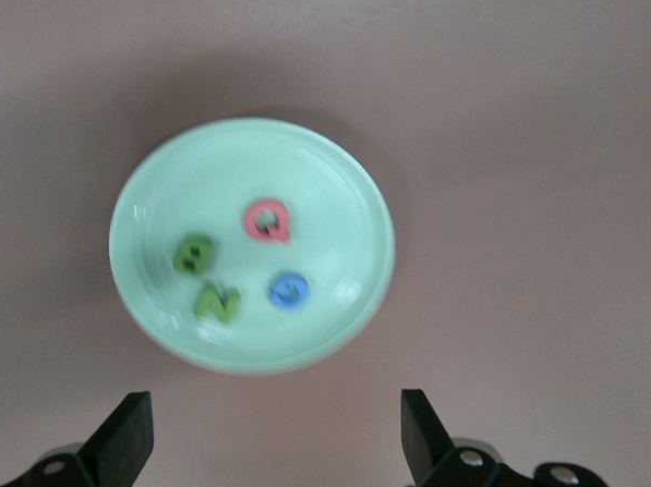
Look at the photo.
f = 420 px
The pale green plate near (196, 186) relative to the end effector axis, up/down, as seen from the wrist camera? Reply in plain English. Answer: About 0.084 m up.
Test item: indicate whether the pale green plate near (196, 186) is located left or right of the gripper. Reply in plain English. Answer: It's left for the pale green plate near (196, 186).
